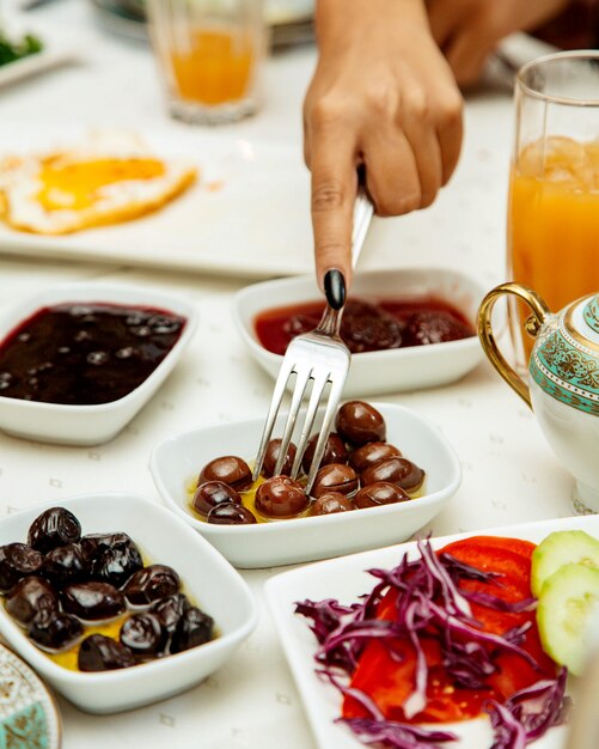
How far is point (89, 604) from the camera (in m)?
0.478
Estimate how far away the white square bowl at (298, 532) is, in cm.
52.4
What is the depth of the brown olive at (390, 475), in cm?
54.1
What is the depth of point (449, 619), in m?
0.461
